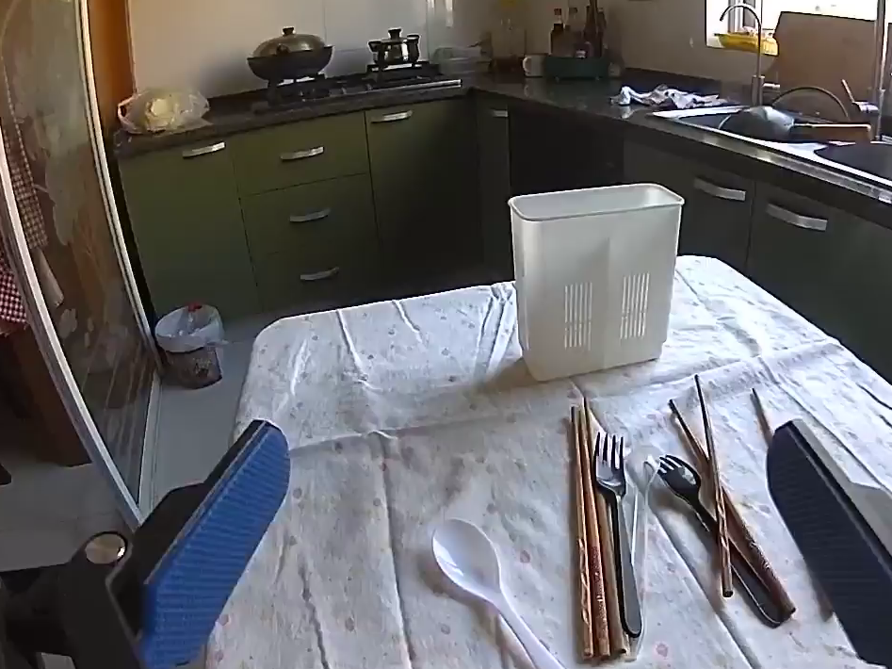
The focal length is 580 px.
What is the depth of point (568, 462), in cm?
41.8
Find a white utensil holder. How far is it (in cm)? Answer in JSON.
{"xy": [591, 281], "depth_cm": 48.5}
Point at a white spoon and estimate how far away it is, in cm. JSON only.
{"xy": [503, 610], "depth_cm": 29.4}
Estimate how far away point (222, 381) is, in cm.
170.1
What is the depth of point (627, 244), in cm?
47.8
